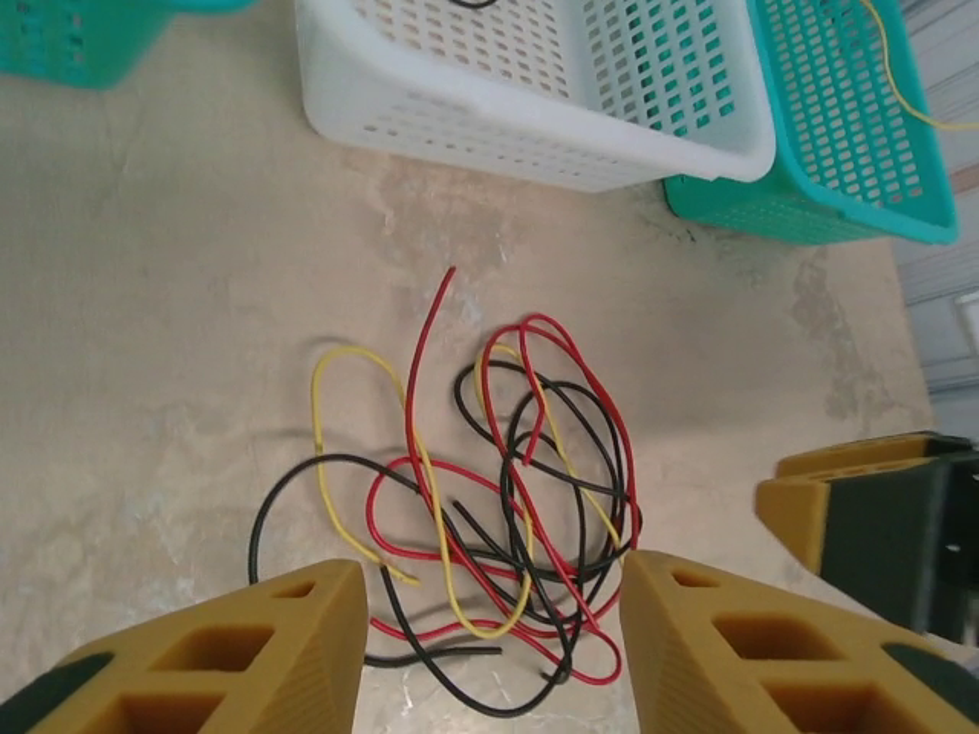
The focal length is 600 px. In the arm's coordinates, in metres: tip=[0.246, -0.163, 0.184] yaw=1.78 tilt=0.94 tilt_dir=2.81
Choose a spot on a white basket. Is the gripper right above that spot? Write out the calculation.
White basket: pixel (389, 84)
Where the gripper would land: (235, 563)
Offset right in the image ≈ 0.007 m
Offset up in the image ≈ 0.152 m
Image right, in the arm's axes = (cos(yaw), sin(yaw)) = (cos(1.78), sin(1.78)) = (-0.208, 0.978)
Image up, in the arm's axes = (-sin(yaw), cos(yaw)) = (-0.978, -0.208)
Move = offset right × image right + offset up × image up = 0.007 × (-0.208, 0.978) + 0.152 × (-0.978, -0.208) = (-0.150, -0.025) m
Goal = tip + move = (0.246, -0.163) + (-0.150, -0.025) = (0.096, -0.188) m
Distance to move = √((-0.150)² + (-0.025)²) = 0.152 m
Lined up (within 0.02 m)? 0.152 ≥ 0.02, so no
